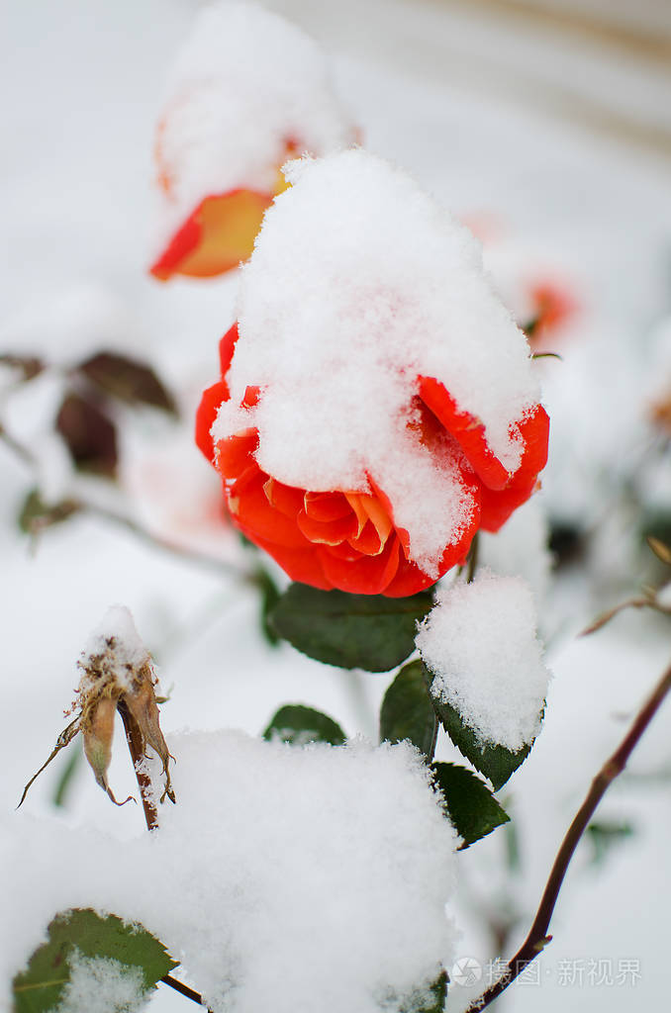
How far off is the green leaf seen at (349, 626) from the orange rose seen at (357, 515)?

About 0.055 m.

I want to know how far the withered bud seen at (115, 692) is from the camera.

About 0.212 m.

Tell me how long the withered bud seen at (115, 692) is, end to end.

About 0.042 m.

